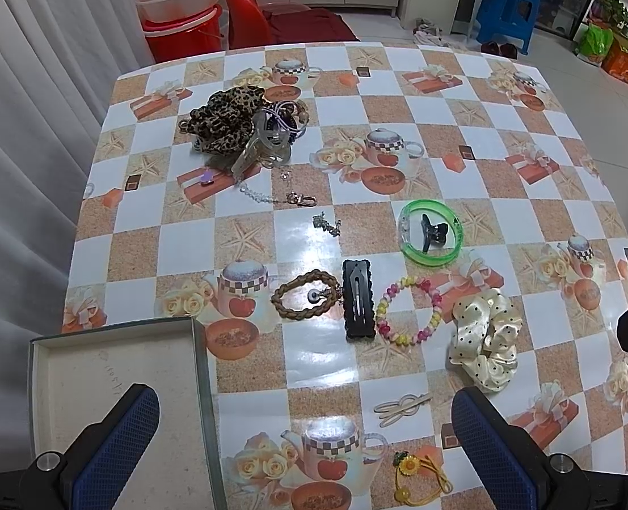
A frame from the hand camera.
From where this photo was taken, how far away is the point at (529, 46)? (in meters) 1.611
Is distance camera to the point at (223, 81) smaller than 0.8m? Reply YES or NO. YES
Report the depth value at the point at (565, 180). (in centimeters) 42.0
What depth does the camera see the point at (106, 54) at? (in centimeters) 73.6
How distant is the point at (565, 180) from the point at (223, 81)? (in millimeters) 541
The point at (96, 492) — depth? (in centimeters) 6.1
